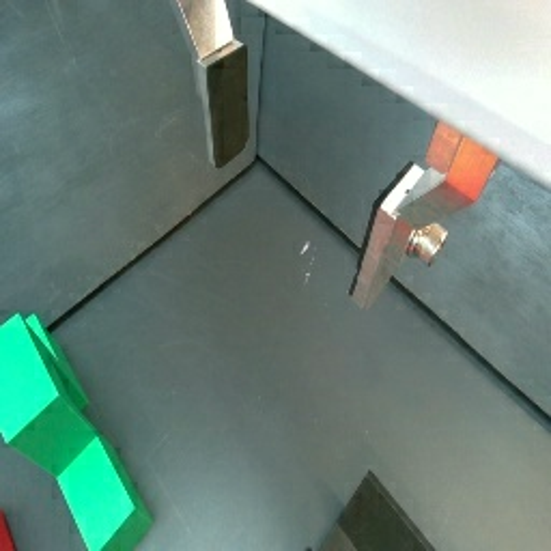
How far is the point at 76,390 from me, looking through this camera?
The point at 76,390 sits 281 mm from the camera.
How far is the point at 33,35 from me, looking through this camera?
The point at 33,35 sits 298 mm from the camera.
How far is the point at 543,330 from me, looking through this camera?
The point at 543,330 sits 274 mm from the camera.
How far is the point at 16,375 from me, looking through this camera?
The point at 16,375 sits 200 mm from the camera.
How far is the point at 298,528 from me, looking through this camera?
The point at 298,528 sits 252 mm from the camera.
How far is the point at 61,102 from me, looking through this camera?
The point at 61,102 sits 315 mm from the camera.
